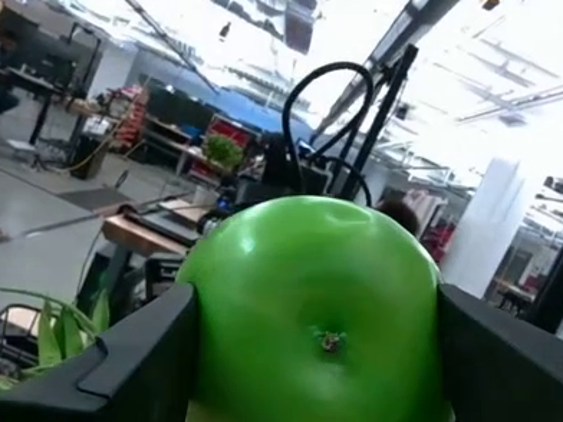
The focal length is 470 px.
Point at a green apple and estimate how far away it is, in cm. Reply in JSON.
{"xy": [318, 406], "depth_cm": 8.9}
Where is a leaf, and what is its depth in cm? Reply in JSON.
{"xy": [46, 345], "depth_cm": 56.8}
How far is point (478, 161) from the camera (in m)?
5.380
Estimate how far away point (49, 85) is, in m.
5.177
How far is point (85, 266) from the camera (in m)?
3.233
